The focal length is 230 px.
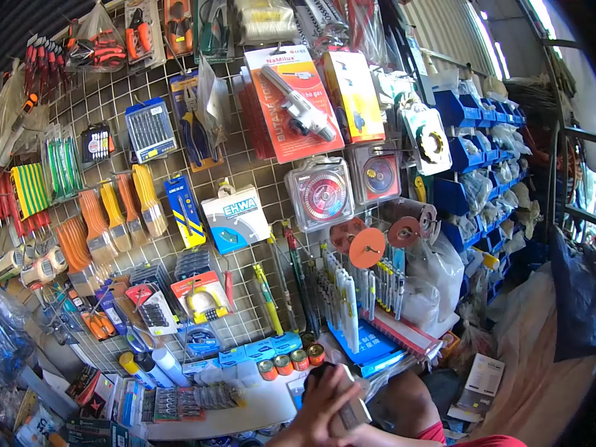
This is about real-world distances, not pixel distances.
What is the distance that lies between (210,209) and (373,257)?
42.5cm

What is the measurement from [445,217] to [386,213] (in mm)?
246

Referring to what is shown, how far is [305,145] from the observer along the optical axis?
1.237 feet

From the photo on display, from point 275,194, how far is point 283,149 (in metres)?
0.236

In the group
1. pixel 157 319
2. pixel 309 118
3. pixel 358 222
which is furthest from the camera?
pixel 358 222

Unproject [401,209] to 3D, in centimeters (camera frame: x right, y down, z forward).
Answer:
(30.7, -4.2, 63.0)

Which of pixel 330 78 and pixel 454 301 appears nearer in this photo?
pixel 330 78

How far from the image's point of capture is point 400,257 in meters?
0.703

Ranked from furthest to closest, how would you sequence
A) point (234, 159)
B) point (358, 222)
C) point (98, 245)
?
point (358, 222) → point (234, 159) → point (98, 245)

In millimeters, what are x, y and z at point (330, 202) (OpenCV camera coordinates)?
(82, -52, 579)

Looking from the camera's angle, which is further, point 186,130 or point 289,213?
point 289,213

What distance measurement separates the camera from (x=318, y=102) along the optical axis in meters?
0.368

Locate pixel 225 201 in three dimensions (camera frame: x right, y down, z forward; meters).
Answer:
(-0.168, -0.052, 0.513)

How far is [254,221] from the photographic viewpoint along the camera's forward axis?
546 millimetres

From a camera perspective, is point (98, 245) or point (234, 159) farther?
point (234, 159)

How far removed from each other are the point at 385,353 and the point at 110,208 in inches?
34.27

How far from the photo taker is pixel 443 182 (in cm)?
67.8

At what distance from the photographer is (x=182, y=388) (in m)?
0.554

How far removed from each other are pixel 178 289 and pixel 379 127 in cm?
54.9

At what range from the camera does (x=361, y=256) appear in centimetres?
55.8

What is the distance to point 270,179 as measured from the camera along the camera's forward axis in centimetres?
58.8

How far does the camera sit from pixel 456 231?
0.686 m

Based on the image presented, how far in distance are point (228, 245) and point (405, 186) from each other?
59.2 centimetres
